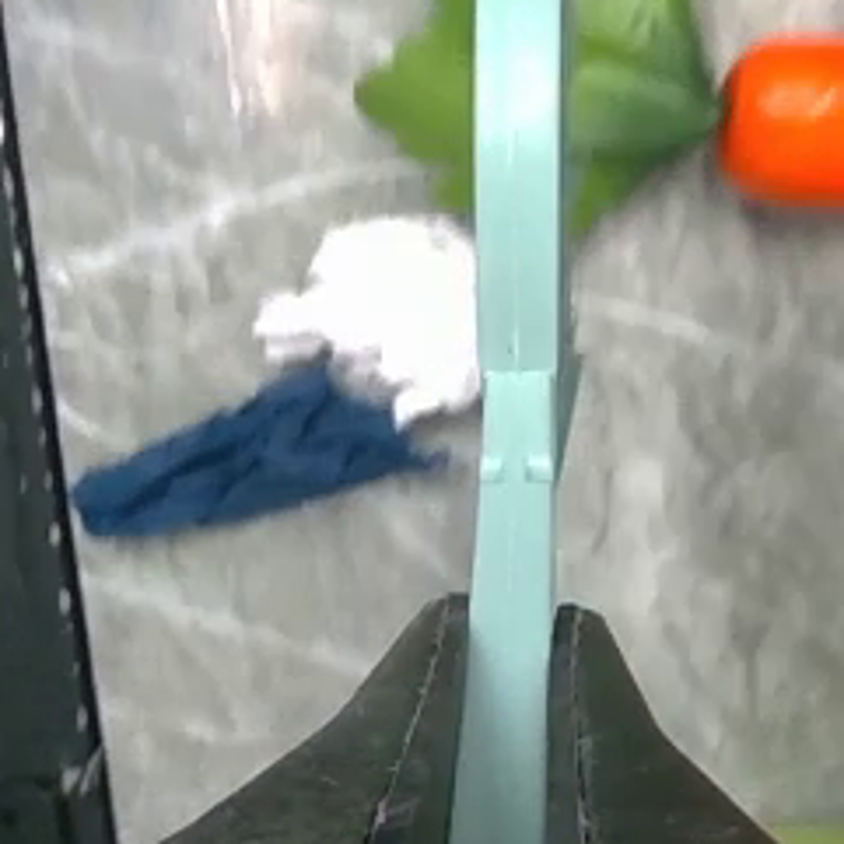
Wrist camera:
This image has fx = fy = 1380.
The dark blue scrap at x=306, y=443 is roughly 3.1 centimetres across.
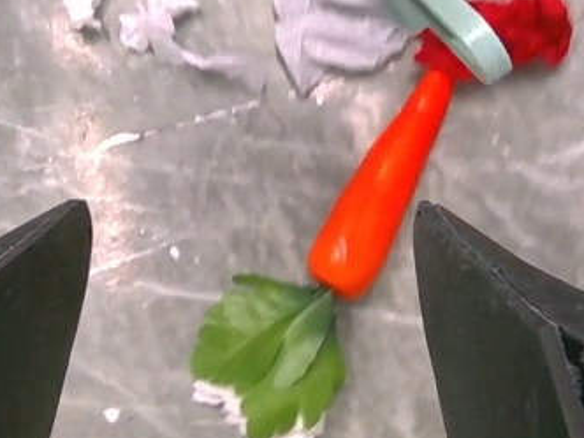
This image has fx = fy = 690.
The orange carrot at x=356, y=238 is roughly 3.7 centimetres across.
